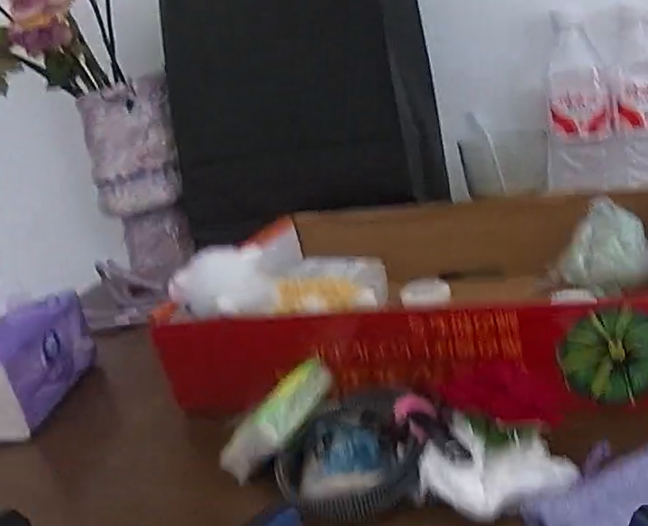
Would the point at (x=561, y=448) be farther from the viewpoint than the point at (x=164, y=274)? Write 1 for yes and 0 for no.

0

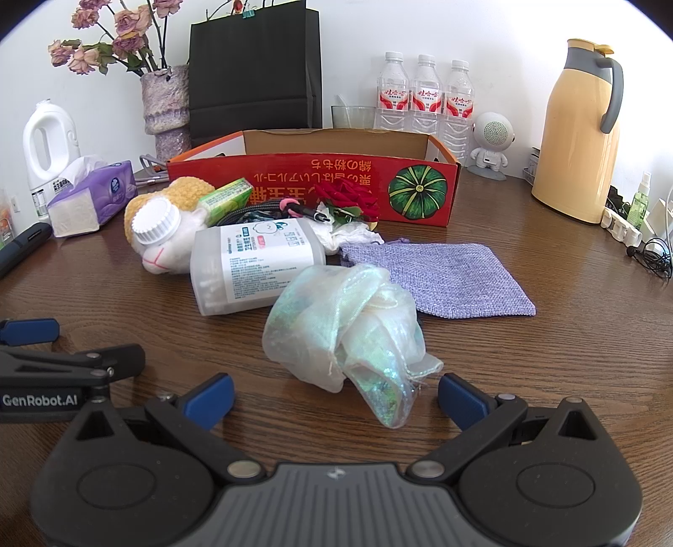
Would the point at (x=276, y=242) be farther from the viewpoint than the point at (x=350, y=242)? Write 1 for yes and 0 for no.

0

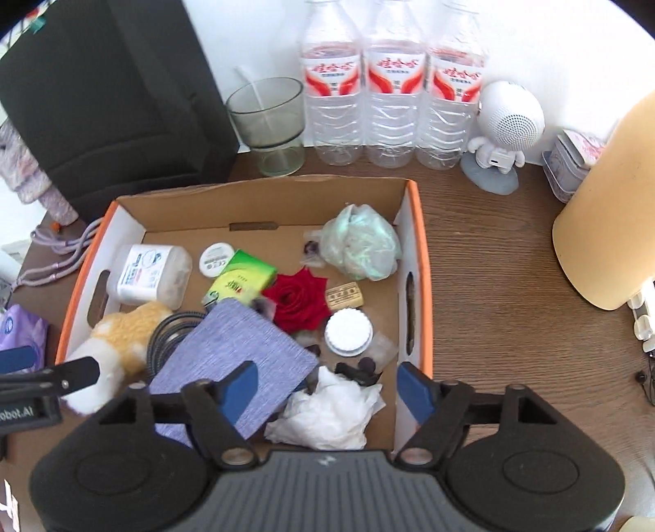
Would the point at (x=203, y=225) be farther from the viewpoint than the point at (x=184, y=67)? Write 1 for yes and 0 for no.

1

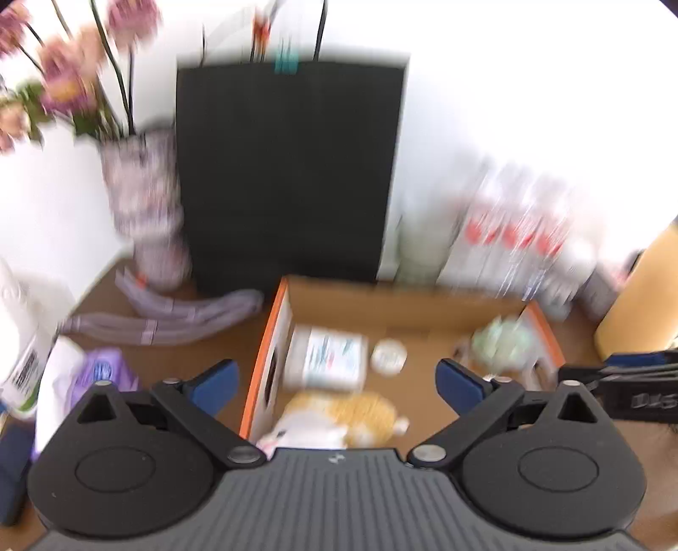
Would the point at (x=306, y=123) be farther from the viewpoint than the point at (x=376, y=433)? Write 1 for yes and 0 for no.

1

